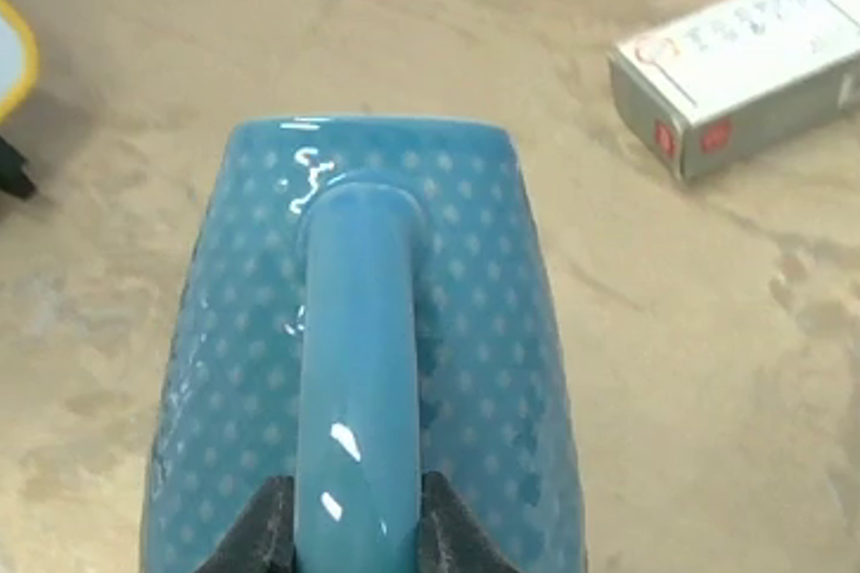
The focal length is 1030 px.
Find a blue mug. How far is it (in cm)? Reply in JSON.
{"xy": [366, 365], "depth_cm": 12.8}
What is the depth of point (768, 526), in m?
0.33
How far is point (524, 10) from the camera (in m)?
0.49
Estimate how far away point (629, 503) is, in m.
0.34
